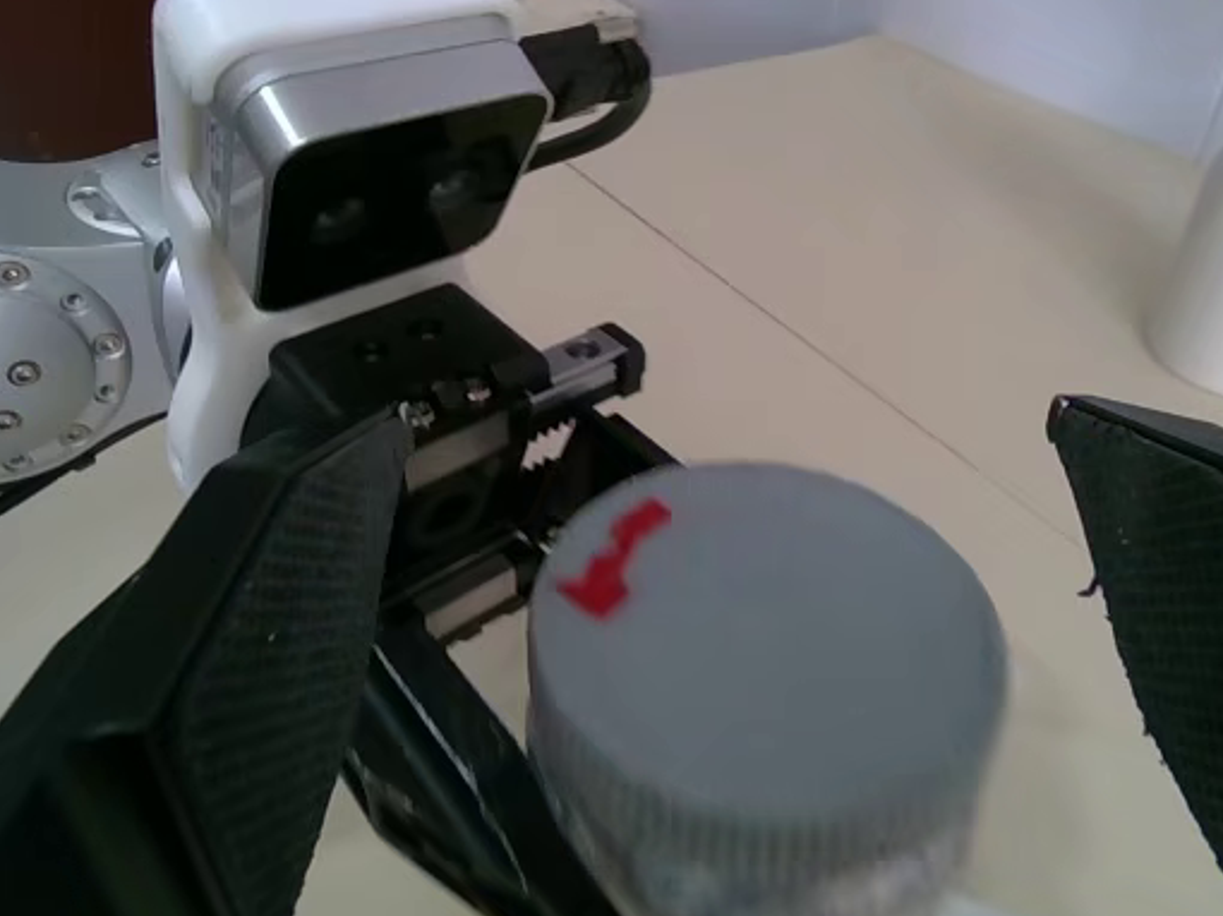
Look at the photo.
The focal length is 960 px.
width across the lid at <768, 651>	4.6 centimetres
